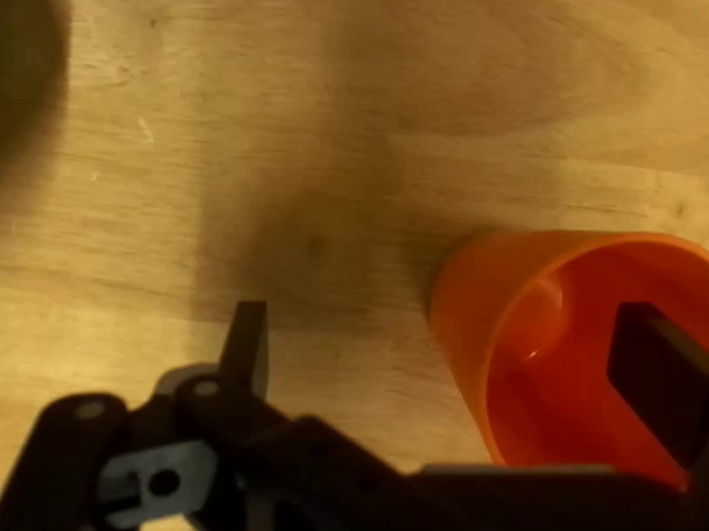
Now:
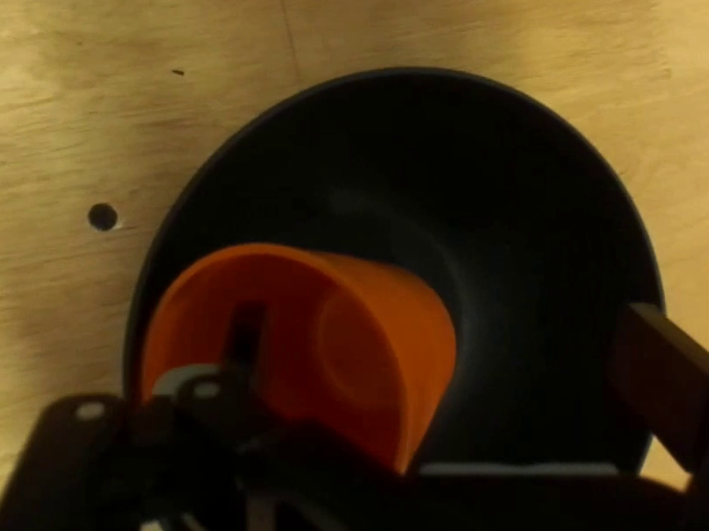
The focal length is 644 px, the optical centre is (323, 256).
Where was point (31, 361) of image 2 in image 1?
out of view
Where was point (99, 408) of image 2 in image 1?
on the gripper
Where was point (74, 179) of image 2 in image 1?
out of view
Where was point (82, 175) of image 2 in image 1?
out of view
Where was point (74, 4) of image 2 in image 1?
out of view
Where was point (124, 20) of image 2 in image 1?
out of view
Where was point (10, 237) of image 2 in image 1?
out of view
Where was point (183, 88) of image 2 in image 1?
out of view
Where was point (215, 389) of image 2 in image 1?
on the gripper
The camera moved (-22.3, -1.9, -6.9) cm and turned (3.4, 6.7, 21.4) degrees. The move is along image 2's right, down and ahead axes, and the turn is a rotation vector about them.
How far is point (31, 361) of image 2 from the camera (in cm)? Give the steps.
Match in image 1: out of view, so can't triangulate
Depth by eye ≈ 22.4 cm
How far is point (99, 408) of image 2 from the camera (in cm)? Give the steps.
Match in image 1: it moves with the camera, so can't triangulate
Depth by eye ≈ 10.6 cm
